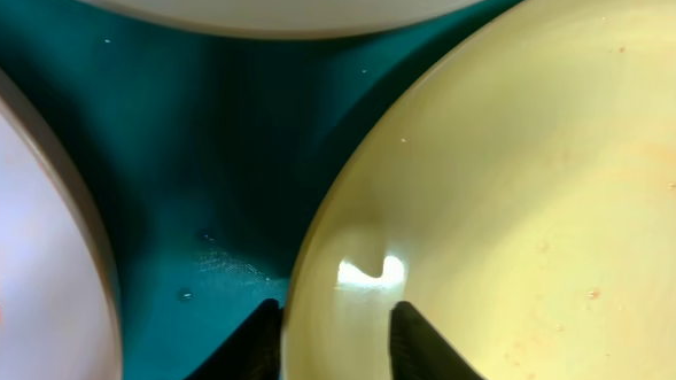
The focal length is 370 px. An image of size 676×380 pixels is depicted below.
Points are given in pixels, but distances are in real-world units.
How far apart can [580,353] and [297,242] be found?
102 millimetres

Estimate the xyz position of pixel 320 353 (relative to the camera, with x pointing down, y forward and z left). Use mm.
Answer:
(48, 109, 5)

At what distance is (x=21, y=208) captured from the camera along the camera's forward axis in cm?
8.7

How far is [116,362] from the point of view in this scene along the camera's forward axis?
10.5cm

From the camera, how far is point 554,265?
108 mm

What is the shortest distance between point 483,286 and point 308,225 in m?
0.055

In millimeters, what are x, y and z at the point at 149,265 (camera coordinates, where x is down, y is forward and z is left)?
(21, 101, 51)

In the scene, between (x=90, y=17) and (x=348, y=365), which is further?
(x=348, y=365)

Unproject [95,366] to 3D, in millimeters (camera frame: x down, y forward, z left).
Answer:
(50, 105, 69)

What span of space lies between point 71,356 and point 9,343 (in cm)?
1.6

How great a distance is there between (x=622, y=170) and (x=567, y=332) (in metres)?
0.055

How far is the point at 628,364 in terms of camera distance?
12.8 centimetres

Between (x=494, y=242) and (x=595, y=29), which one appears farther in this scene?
(x=494, y=242)

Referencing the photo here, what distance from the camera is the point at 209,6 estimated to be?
7.1 cm

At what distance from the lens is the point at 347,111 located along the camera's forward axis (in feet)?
0.292

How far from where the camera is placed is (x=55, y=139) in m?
0.085

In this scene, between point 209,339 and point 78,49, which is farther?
point 209,339

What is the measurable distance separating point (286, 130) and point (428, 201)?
0.041 metres

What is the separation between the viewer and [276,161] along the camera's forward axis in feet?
0.307

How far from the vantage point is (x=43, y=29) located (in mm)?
77
